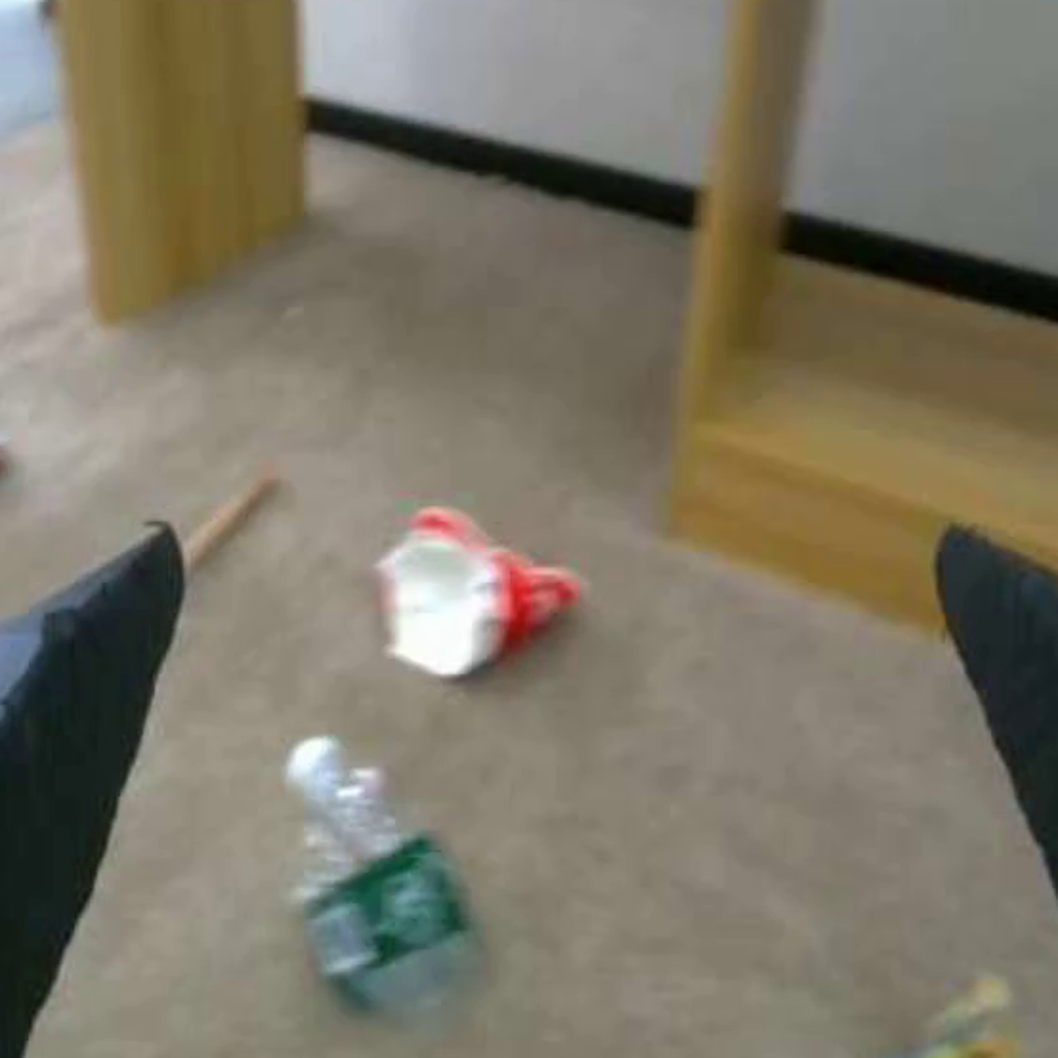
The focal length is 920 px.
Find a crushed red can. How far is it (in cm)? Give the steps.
Pixel: (459, 592)
Endpoints: (381, 559), (527, 638)
Apparent size = sqrt((527 - 381)**2 + (638 - 559)**2) = 166 px
Actual size ~ 11.8 cm
Distance from the camera = focal length * actual size / apparent size = 920 * 11.8 / 166 = 65.4 cm
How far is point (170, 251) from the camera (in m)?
1.10
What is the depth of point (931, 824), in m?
0.60
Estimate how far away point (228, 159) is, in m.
1.16
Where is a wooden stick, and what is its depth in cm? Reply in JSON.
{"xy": [235, 512], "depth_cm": 79.6}
